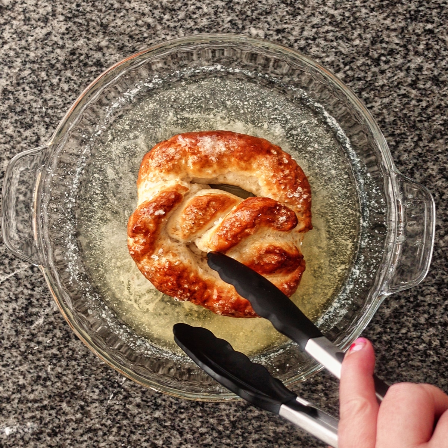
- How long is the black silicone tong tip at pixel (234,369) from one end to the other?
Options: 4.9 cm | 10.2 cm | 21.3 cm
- 10.2 cm
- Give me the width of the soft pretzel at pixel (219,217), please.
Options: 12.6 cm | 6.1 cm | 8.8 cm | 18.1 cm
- 12.6 cm
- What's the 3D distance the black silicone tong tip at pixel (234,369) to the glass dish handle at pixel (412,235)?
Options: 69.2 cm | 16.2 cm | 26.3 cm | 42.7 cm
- 16.2 cm
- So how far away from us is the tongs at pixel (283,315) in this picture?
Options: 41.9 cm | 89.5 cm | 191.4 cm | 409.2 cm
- 41.9 cm
